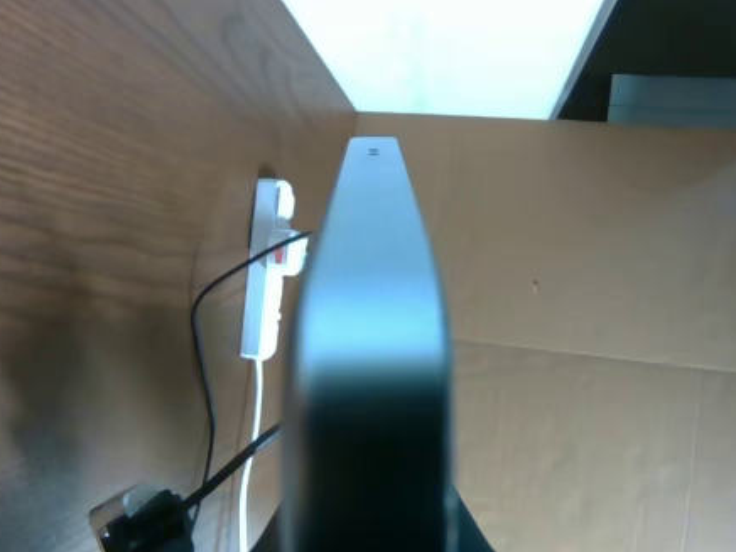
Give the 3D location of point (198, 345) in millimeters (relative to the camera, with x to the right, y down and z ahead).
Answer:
(-163, 67, 534)

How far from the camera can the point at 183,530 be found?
32.2cm

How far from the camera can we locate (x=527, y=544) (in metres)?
0.978

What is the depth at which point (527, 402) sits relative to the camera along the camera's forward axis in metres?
0.988

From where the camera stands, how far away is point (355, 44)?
77.3cm

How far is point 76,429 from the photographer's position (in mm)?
375

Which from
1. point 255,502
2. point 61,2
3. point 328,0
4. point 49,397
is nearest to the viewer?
point 61,2

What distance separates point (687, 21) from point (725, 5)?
49 millimetres

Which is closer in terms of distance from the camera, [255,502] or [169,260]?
[169,260]

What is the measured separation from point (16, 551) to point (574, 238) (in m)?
0.897

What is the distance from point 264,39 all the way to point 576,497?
891 mm

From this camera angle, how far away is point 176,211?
1.556 feet

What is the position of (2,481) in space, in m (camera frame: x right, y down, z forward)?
(-0.209, 0.118, 0.317)

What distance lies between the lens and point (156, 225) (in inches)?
17.60

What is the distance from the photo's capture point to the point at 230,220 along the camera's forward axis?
58.2cm

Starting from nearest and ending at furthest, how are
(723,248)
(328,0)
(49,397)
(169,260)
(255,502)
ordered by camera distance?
(49,397), (169,260), (328,0), (255,502), (723,248)

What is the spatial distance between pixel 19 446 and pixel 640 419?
93.1 centimetres

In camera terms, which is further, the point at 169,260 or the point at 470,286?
the point at 470,286

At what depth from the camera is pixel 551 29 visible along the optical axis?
2.192 ft

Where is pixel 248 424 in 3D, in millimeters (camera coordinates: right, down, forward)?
(-147, 184, 683)

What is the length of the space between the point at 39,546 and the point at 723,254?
39.81 inches

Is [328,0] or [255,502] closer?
[328,0]

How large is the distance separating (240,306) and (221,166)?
16.2 centimetres
